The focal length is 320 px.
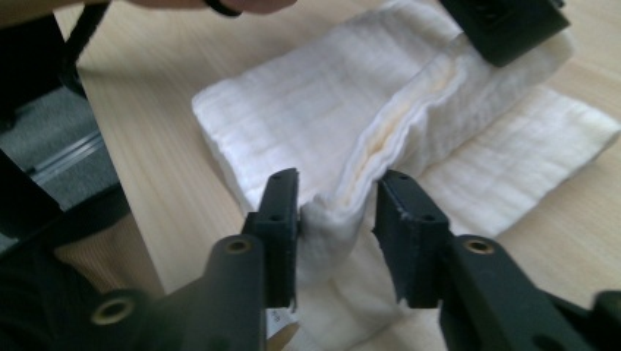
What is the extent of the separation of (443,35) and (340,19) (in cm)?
7.7

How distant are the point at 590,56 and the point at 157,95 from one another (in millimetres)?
249

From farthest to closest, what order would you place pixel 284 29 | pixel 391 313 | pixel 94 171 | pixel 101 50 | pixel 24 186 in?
1. pixel 94 171
2. pixel 24 186
3. pixel 101 50
4. pixel 284 29
5. pixel 391 313

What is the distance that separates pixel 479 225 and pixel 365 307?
5.6 cm

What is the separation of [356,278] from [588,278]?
8.3 centimetres

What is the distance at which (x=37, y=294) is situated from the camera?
209mm

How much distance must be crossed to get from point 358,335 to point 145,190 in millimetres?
127

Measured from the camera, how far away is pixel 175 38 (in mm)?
240

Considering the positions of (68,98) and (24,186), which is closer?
(24,186)

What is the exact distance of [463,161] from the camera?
13.1 centimetres

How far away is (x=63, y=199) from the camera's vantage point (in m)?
1.05

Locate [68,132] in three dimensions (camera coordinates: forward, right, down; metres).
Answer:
(1.222, -0.936, -0.165)

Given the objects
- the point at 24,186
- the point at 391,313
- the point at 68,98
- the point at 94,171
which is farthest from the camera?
the point at 68,98

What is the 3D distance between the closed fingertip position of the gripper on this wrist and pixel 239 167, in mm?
54

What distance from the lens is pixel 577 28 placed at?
0.577 feet

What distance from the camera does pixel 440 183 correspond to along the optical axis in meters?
0.13

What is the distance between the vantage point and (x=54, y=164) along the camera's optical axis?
1.14 m

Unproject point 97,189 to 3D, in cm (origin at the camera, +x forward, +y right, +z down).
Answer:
(104.8, -70.4, 4.8)

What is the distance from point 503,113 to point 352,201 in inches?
3.77

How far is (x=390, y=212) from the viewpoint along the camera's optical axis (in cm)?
8.1

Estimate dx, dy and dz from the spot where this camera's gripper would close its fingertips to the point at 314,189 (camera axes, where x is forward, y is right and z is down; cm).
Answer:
(2.2, -0.7, 0.0)

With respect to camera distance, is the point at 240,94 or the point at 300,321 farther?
the point at 240,94

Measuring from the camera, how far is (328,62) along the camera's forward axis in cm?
18.1

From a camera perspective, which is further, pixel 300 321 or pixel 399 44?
pixel 399 44

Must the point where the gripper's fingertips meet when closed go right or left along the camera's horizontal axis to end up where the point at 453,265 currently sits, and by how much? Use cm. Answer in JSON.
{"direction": "right", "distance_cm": 2.0}

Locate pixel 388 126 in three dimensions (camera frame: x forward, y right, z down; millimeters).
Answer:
(101, 25, -15)

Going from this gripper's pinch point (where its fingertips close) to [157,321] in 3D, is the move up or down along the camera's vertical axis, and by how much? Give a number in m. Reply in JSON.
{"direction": "down", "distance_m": 0.018}
